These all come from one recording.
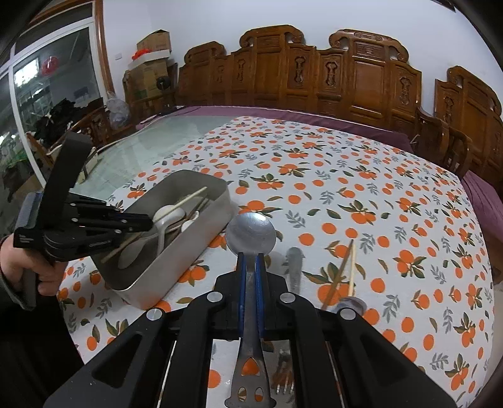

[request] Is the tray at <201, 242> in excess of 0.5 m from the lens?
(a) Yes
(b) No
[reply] b
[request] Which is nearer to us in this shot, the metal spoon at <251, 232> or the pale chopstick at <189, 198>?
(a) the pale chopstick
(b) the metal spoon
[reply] b
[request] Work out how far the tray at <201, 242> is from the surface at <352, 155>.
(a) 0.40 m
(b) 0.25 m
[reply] a
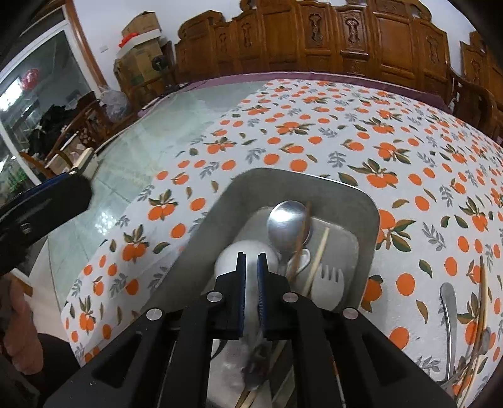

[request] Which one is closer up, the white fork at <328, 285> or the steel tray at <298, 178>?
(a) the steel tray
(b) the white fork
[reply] b
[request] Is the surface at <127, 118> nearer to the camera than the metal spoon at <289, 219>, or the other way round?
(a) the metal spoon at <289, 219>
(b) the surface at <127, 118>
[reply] a
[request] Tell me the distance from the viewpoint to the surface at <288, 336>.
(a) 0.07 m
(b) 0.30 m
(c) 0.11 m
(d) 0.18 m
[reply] a
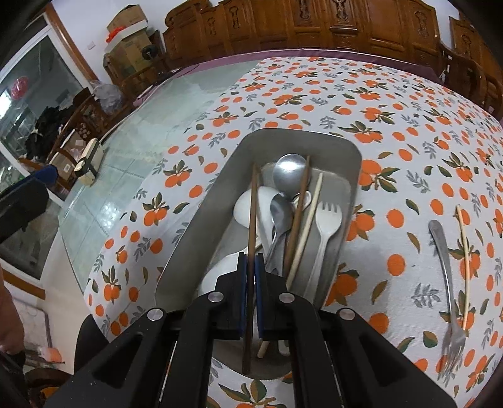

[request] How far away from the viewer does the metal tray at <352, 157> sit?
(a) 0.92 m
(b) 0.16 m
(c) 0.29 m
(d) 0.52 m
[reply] b
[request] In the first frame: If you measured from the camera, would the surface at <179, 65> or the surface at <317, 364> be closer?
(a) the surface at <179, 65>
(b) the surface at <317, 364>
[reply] b
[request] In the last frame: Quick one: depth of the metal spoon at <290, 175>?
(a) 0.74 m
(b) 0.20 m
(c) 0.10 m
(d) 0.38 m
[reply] b
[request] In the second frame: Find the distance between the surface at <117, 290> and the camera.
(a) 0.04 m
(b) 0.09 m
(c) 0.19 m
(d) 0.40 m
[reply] c
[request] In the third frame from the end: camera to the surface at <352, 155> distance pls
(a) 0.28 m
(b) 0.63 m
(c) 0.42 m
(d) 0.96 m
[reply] c
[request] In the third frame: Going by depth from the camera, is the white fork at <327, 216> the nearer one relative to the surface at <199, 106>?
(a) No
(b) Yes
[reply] b
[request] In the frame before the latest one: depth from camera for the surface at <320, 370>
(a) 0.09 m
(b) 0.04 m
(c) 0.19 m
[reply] b
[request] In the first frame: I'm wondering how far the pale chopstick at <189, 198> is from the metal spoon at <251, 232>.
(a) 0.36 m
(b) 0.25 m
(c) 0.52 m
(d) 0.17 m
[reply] d
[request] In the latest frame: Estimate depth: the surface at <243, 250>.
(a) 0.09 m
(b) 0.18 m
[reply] b
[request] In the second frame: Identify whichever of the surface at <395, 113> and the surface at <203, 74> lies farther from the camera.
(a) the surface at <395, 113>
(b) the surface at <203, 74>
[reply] b
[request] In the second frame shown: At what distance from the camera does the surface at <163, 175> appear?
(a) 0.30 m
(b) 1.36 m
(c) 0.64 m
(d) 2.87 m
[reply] a
